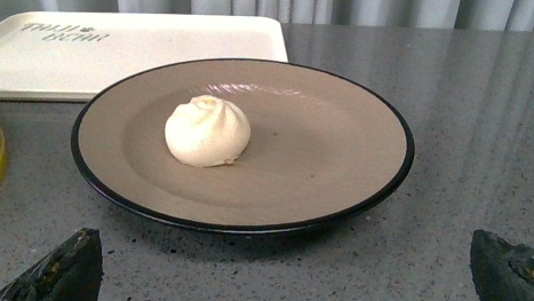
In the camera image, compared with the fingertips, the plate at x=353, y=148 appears higher.
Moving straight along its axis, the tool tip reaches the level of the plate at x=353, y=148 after 7.6 in.
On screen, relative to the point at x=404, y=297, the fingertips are higher.
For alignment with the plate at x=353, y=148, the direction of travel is right.
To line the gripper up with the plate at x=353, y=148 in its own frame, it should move 2.8 in to the right and 3.6 in down.
